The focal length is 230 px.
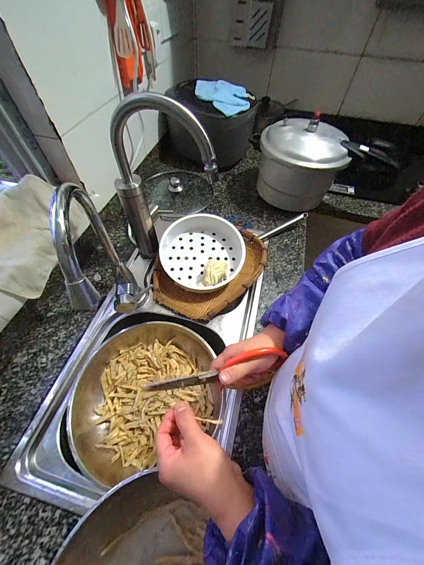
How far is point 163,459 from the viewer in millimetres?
262

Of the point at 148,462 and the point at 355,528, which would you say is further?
the point at 148,462

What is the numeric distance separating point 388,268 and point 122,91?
82.5cm

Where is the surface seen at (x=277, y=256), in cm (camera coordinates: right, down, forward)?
(19.1, -7.6, 67.0)

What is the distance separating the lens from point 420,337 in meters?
0.12

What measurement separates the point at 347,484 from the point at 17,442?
534mm

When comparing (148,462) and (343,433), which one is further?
(148,462)

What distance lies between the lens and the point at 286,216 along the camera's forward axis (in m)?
0.77

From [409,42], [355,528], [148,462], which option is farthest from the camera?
[409,42]

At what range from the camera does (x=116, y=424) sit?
476 mm

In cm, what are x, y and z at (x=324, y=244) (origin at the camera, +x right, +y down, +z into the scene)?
(44.6, -15.1, 91.0)

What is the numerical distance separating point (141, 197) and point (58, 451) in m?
0.52

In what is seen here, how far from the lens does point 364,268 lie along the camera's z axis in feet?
0.65

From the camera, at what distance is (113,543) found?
32.7 centimetres

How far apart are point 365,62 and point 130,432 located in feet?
4.87

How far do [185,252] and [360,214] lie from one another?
637 mm

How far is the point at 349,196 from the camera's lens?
0.85 m

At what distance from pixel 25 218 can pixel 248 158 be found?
32.41 inches

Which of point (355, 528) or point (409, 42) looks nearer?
point (355, 528)

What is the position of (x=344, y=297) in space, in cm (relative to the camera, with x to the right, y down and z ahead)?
(11.5, 1.3, 20.0)

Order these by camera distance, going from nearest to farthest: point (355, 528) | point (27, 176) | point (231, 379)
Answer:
1. point (355, 528)
2. point (231, 379)
3. point (27, 176)

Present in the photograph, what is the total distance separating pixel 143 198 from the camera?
1.711 ft

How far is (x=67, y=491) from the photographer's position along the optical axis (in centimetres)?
37.7
